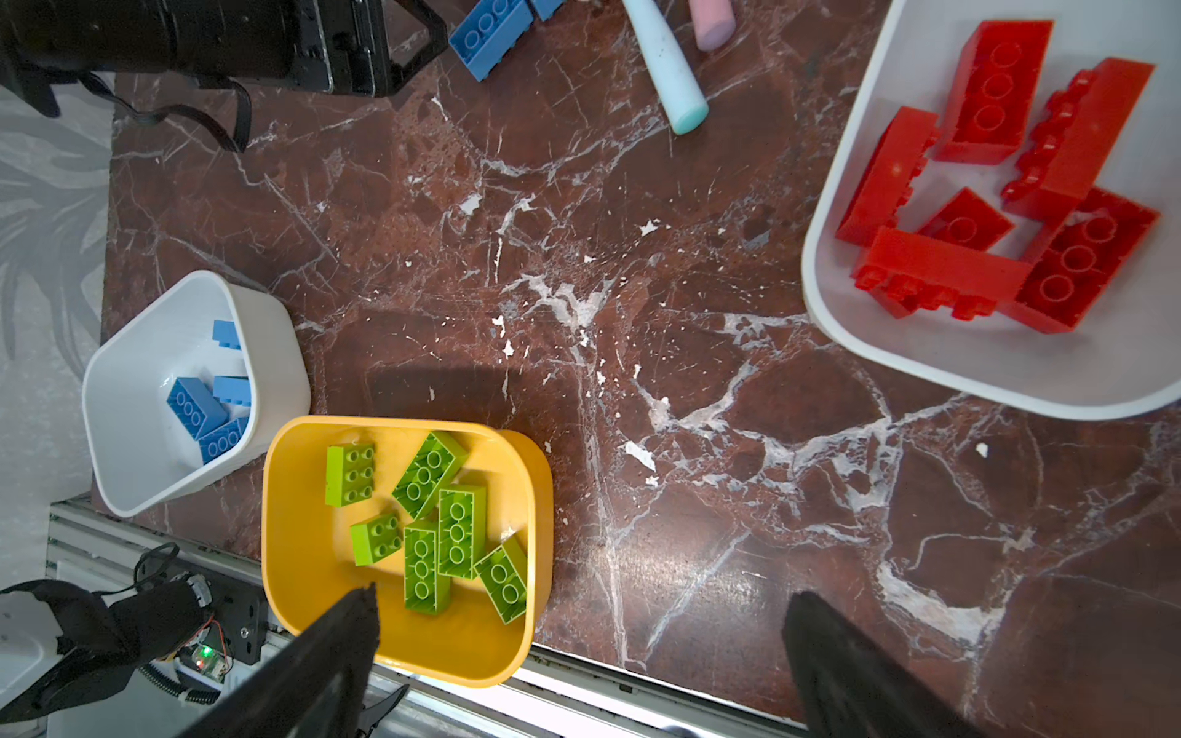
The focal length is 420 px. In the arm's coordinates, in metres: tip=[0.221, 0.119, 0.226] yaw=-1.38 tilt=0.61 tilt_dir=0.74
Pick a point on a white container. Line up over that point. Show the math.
White container: pixel (1052, 367)
Spot straight below the gripper: (675, 458)
Error right in the image ≈ 0.203 m
Error up in the image ≈ 0.056 m
Image right, in the arm's axes = (cos(yaw), sin(yaw)) = (cos(-1.38), sin(-1.38)) = (0.190, -0.982)
Image up, in the arm's axes = (-sin(yaw), cos(yaw)) = (0.982, 0.190)
Move = error right × image right + error up × image up = 0.203 × (0.190, -0.982) + 0.056 × (0.982, 0.190) = (0.094, -0.189) m
New position = tip + move = (0.221, 0.119) + (0.094, -0.189) = (0.315, -0.070) m
Distance to move = √(0.094² + (-0.189)²) = 0.211 m
Lined up already (within 0.02 m)? 0.211 ≥ 0.02, so no
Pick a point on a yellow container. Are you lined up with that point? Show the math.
Yellow container: pixel (457, 647)
Spot straight below the gripper: (675, 458)
Error right in the image ≈ -0.153 m
Error up in the image ≈ -0.128 m
Image right, in the arm's axes = (cos(yaw), sin(yaw)) = (cos(-1.38), sin(-1.38)) = (0.190, -0.982)
Image up, in the arm's axes = (-sin(yaw), cos(yaw)) = (0.982, 0.190)
Move = error right × image right + error up × image up = -0.153 × (0.190, -0.982) + (-0.128) × (0.982, 0.190) = (-0.155, 0.126) m
New position = tip + move = (0.221, 0.119) + (-0.155, 0.126) = (0.066, 0.245) m
Distance to move = √((-0.155)² + 0.126²) = 0.200 m
Lined up (within 0.02 m)? 0.200 ≥ 0.02, so no
